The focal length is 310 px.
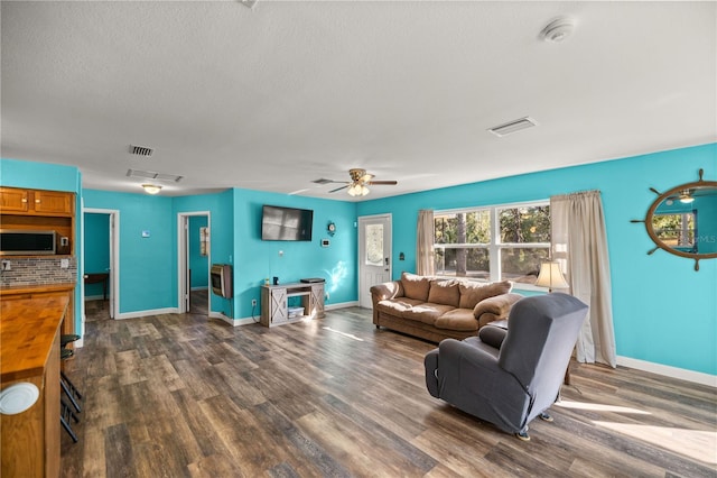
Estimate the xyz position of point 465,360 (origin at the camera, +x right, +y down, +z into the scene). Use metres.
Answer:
(0.89, 1.01, 2.57)

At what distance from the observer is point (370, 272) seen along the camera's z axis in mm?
7227

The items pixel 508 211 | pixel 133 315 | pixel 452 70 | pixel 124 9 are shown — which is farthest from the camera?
pixel 133 315

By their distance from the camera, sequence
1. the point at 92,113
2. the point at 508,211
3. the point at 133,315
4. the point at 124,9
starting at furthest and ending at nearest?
the point at 133,315 > the point at 508,211 > the point at 92,113 > the point at 124,9

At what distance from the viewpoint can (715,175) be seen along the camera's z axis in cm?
325

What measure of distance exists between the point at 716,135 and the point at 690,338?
2.12m

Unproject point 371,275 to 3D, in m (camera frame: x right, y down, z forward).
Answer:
(0.30, 0.84, 7.20)

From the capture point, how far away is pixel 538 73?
1931 mm

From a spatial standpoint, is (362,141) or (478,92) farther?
(362,141)

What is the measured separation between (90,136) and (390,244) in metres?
5.07

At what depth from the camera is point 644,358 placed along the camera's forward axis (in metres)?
3.65

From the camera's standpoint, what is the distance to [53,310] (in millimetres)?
2227

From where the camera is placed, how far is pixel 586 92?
86.0 inches

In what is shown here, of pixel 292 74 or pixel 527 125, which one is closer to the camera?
pixel 292 74

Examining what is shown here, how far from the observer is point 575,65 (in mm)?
1847

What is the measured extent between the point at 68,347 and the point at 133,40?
4.45 m

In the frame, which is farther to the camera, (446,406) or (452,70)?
(446,406)

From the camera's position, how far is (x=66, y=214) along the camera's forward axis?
13.4 ft

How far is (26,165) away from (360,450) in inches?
199

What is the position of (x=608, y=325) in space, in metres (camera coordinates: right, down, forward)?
(3.06, 1.06, 3.80)

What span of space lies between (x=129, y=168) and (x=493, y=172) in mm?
5074

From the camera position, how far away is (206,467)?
2.08 meters

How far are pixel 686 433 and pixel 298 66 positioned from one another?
12.9 ft
